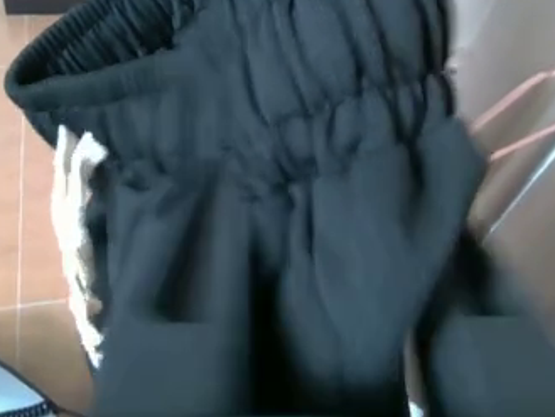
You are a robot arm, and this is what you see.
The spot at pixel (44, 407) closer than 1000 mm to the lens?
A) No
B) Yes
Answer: B) Yes
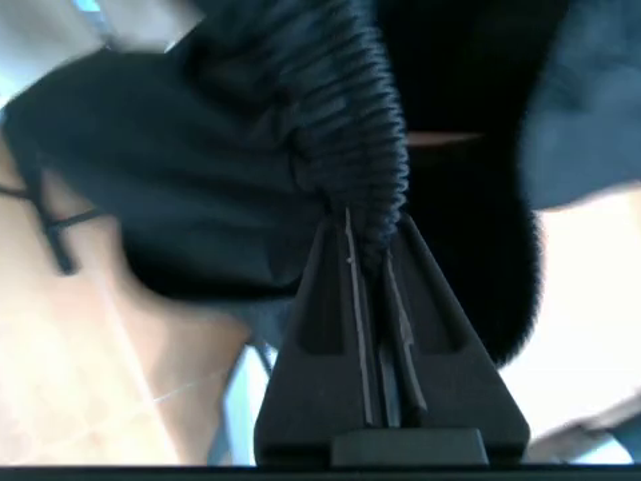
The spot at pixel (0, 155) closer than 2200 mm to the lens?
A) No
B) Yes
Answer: B) Yes
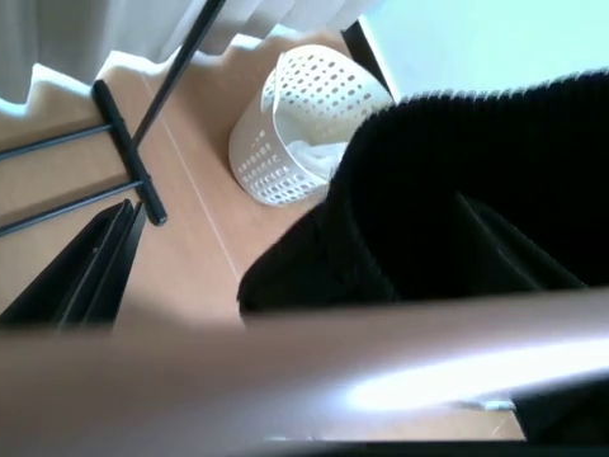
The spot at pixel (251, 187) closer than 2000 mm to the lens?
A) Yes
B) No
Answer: A) Yes
